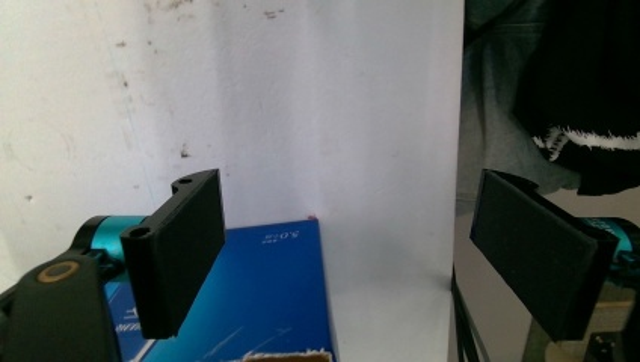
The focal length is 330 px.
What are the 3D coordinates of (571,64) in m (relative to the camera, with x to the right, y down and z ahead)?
(0.272, -0.127, 0.351)

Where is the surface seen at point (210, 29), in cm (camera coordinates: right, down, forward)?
(-9.1, -12.6, 27.0)

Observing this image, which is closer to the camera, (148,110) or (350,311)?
(148,110)

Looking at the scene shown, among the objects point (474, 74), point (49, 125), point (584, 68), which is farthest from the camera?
point (474, 74)

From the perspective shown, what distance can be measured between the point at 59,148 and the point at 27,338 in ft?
1.045

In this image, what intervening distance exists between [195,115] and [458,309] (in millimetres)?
344

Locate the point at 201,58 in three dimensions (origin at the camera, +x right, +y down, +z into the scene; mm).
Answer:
(-101, -105, 277)

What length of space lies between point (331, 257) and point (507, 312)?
1.266 m

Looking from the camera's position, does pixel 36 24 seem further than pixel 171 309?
Yes

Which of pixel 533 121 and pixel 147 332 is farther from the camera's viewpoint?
pixel 533 121

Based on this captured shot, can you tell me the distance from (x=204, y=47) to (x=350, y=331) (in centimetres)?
33.7

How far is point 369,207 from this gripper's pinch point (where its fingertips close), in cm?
22.4

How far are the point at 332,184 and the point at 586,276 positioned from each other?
10.26 inches

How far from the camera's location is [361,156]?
0.315 meters

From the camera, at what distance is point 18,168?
0.299 meters

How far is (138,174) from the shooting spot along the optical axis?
30.7 cm

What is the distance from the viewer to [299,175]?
1.042 ft

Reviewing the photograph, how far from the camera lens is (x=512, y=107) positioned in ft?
1.390

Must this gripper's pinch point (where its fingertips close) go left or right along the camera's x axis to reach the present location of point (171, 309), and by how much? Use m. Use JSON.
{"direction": "left", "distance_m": 0.043}

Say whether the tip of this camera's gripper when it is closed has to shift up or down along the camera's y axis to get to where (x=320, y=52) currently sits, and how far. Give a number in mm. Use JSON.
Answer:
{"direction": "up", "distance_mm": 119}

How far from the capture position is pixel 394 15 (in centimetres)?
27.5

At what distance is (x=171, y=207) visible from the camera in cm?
8.0

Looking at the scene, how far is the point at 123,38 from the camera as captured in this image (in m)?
0.268

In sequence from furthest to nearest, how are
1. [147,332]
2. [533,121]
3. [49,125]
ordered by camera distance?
1. [533,121]
2. [49,125]
3. [147,332]

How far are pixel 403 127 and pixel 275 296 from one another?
189 millimetres

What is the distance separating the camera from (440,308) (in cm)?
38.4

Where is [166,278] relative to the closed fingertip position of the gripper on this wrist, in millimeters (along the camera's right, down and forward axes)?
(-43, 14, -42)
